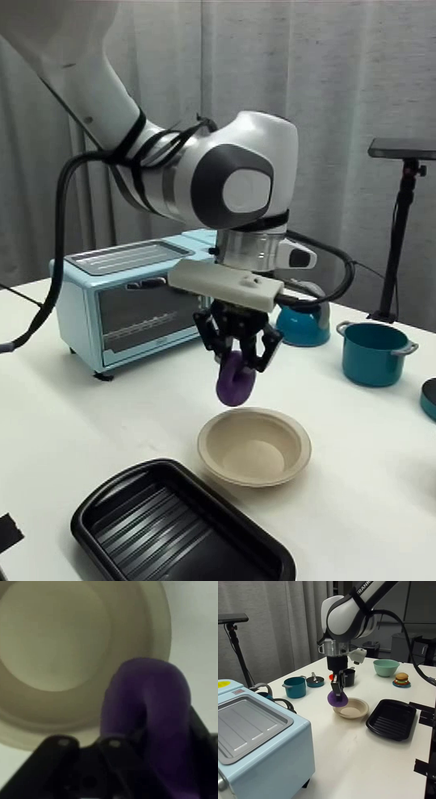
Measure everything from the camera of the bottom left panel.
Using depth, how far is the rounded deep-purple toy located at [168, 717] from point [217, 759]? Use a full sentence. Answer: The segment joining the rounded deep-purple toy located at [168, 717] and point [217, 759] has a length of 2.9 cm.
How far back from the lens is point [186, 706]? Use a full sentence. Answer: Relative to the camera, point [186, 706] sits at a depth of 14.5 cm.
Estimate the distance that separates point [10, 597] and point [186, 628]. Use a full sentence. Answer: The 3D distance between point [10, 597] and point [186, 628] comes to 13.2 cm.
What's farther from the viewpoint: the rounded deep-purple toy located at [168, 717] or point [217, 759]? Use a full sentence. Answer: Ranking the rounded deep-purple toy located at [168, 717] and point [217, 759] by depth, the farther comes out as the rounded deep-purple toy located at [168, 717].
depth of point [96, 683]
Use a full sentence. Answer: From the viewpoint of this photo, point [96, 683] is 25.5 cm away.
Judging by depth only, is point [163, 730] nearer to the viewer than point [101, 692]? Answer: Yep.
